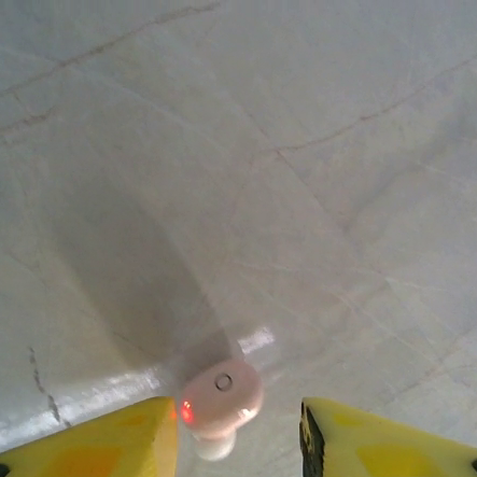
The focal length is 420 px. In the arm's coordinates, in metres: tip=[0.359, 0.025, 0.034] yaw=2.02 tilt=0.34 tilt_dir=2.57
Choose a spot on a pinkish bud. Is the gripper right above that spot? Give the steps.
Pinkish bud: pixel (221, 401)
Spot straight below the gripper: (219, 381)
Gap right in the image ≈ -0.001 m
Gap up in the image ≈ -0.005 m
Image right, in the arm's axes = (cos(yaw), sin(yaw)) = (cos(2.02), sin(2.02)) = (-0.434, 0.901)
Image up, in the arm's axes = (-sin(yaw), cos(yaw)) = (-0.901, -0.434)
Move = gap right × image right + gap up × image up = -0.001 × (-0.434, 0.901) + (-0.005) × (-0.901, -0.434) = (0.005, 0.001) m
New position = tip + move = (0.359, 0.025) + (0.005, 0.001) = (0.364, 0.026) m
Distance to move = √(0.005² + 0.001²) = 0.005 m
Lined up (within 0.02 m)? 0.005 < 0.02, so yes
